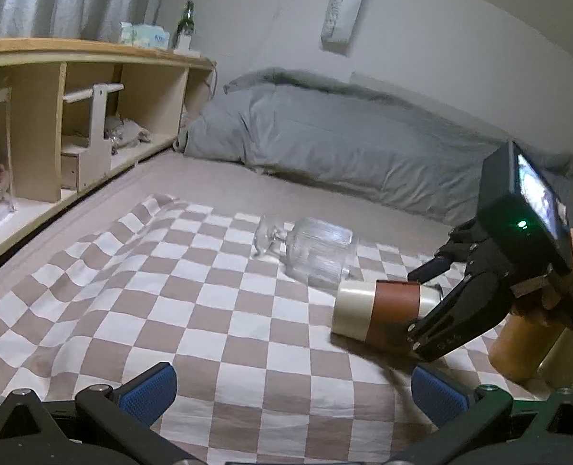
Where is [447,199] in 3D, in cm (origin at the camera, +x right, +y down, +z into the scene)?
(55.6, -12.8, 115.2)

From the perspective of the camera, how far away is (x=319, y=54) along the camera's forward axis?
1354mm

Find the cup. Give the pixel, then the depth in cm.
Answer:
(378,311), 32.3 cm

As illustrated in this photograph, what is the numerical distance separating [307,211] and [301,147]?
282 millimetres

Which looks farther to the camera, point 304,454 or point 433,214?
point 433,214

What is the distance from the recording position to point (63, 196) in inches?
22.04

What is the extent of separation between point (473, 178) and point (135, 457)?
1.39 m

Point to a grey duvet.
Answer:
(342, 149)

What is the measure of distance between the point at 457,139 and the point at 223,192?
1.00m

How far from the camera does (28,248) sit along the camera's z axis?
44.0cm

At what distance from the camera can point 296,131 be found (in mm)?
1105

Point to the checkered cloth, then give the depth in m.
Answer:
(181, 296), 0.356 m

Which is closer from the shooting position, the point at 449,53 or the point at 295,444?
the point at 295,444

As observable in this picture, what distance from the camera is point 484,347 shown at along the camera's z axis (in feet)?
1.27

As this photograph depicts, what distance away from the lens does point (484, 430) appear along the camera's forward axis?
0.216 ft

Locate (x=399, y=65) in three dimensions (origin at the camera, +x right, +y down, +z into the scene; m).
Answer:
(0.467, -0.729, 1.351)

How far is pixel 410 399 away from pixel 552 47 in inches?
73.73

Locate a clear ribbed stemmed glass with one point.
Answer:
[317, 251]

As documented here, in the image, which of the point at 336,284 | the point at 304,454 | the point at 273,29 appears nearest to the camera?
the point at 304,454

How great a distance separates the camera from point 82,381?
0.24 metres

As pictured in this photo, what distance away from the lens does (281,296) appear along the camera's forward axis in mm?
401
